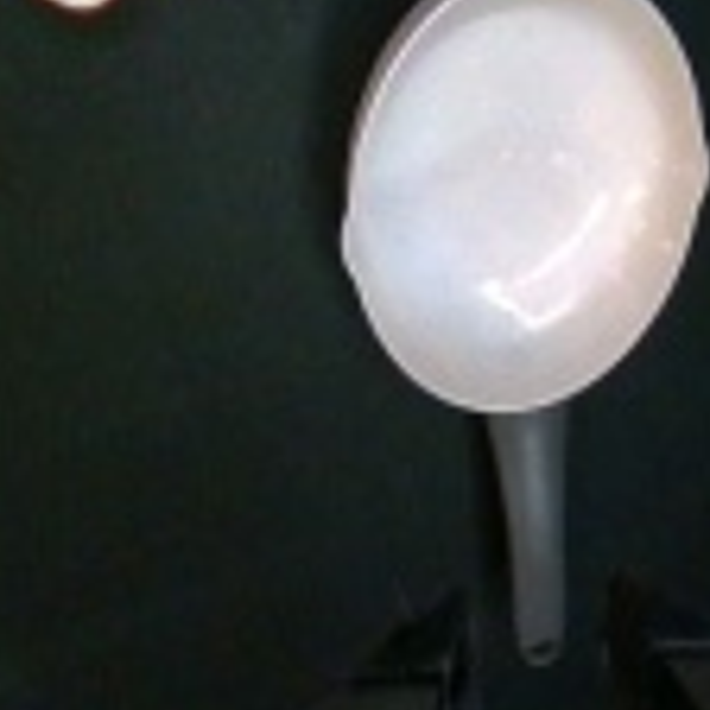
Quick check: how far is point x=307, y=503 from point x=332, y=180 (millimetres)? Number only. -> 94
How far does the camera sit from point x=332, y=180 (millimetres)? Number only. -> 348
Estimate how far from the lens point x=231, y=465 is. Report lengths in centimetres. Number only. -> 37.4
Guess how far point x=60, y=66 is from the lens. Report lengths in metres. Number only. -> 0.328
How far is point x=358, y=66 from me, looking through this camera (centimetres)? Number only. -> 33.8
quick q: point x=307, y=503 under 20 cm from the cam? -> no
